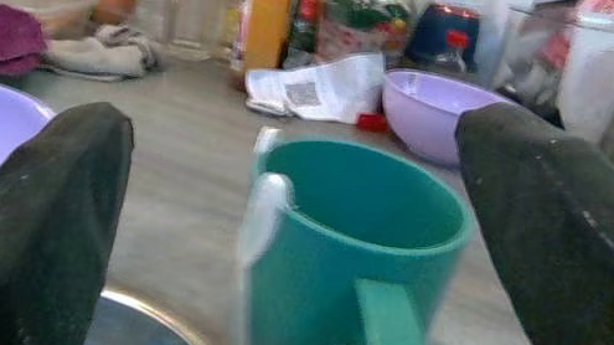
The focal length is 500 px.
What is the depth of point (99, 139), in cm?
8.0
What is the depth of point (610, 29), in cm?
49.9
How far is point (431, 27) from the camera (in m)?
0.60
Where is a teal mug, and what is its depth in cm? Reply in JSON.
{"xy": [351, 241], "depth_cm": 15.9}
